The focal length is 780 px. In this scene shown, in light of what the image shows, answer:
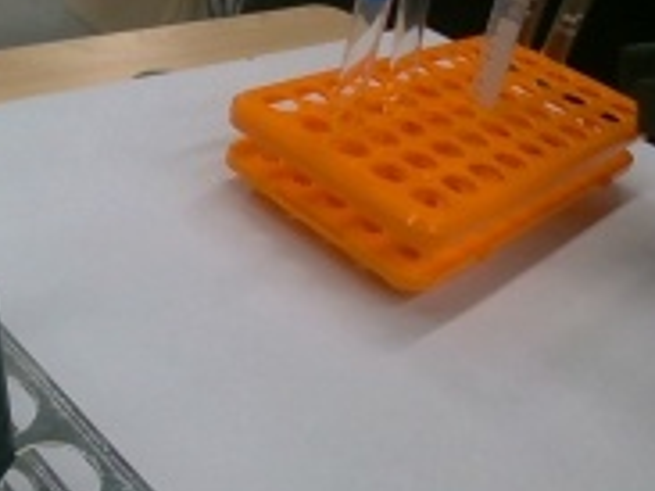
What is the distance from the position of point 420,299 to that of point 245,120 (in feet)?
0.372

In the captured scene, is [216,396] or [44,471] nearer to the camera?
[44,471]

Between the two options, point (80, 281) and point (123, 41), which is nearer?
point (80, 281)

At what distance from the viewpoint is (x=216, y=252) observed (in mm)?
344

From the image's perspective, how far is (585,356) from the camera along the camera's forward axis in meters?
0.343

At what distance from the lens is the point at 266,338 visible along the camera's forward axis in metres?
0.306

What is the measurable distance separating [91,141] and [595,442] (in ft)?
0.907

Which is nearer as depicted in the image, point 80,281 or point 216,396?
point 216,396

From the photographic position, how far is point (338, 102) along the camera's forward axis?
1.254 ft

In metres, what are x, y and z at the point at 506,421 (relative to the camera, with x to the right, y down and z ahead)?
(0.069, 0.068, 0.297)

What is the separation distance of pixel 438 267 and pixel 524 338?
5.1 cm

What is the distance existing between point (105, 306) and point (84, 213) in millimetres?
64

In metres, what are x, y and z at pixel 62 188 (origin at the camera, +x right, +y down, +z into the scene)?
(-0.123, -0.026, 0.358)

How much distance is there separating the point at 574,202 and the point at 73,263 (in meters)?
0.290

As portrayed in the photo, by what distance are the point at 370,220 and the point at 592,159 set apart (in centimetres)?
15.3

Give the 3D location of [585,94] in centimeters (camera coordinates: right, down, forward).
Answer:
(15.2, -8.8, 47.2)

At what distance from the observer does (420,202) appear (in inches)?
13.20

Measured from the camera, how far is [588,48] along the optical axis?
46.72 inches

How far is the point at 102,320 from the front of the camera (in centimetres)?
29.2

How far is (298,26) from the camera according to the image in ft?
2.153

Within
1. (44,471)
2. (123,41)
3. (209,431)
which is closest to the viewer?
(44,471)

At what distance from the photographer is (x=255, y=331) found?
12.09 inches

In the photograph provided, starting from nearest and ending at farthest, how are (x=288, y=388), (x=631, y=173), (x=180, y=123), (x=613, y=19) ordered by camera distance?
1. (x=288, y=388)
2. (x=180, y=123)
3. (x=631, y=173)
4. (x=613, y=19)
